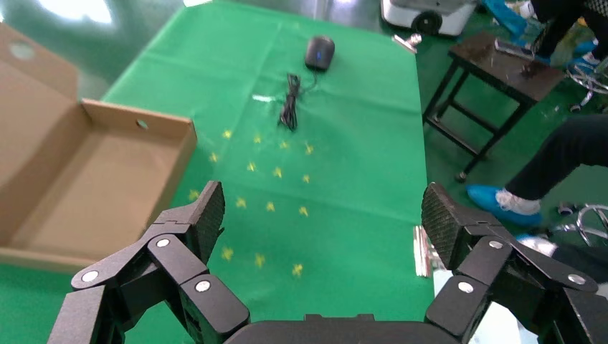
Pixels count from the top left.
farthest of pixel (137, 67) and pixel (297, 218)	pixel (137, 67)
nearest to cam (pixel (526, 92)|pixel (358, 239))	pixel (358, 239)
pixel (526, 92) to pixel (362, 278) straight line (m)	1.06
